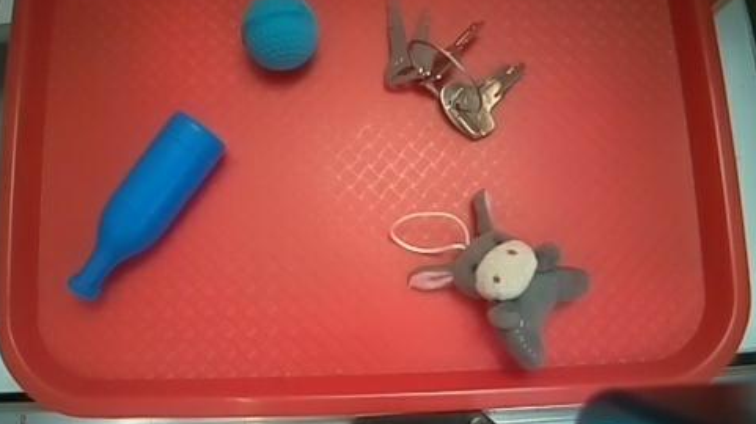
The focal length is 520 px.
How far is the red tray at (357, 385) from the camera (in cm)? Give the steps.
Real size ~ 40.3 cm
Edges: (2, 160), (730, 139)
Apparent size = sqrt((730 - 2)**2 + (160 - 139)**2) = 728 px
Depth = focal length * real size / apparent size = 520 * 40.3 / 728 = 28.8 cm
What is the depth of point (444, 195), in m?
0.29
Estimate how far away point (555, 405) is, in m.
0.27
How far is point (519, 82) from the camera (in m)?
0.29
